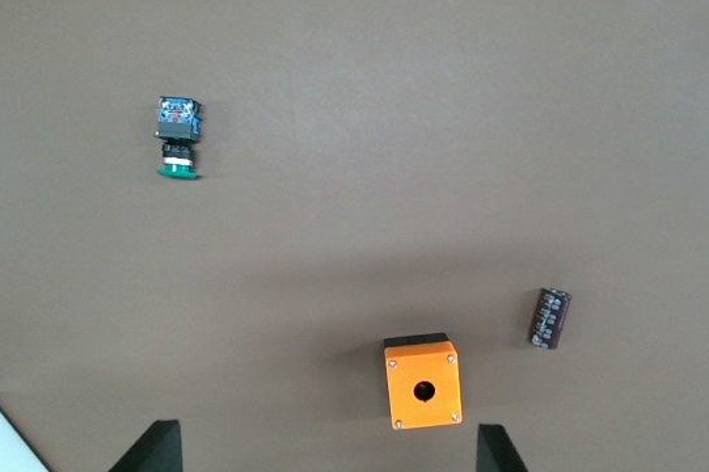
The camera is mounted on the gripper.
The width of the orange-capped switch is 7 cm.
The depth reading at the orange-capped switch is 51 cm.
